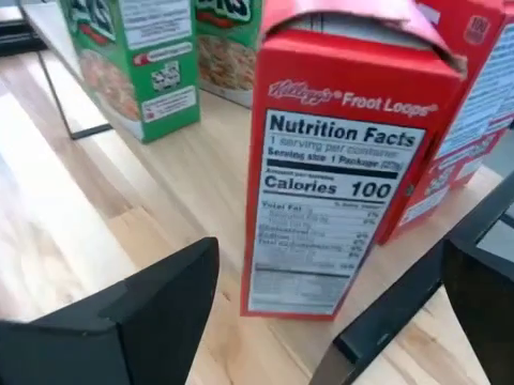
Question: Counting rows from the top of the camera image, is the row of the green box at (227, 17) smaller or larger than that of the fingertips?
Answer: smaller

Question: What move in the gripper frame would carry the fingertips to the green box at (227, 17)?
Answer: left 57 mm, up 85 mm, forward 150 mm

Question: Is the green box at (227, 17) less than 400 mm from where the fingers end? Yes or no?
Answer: yes

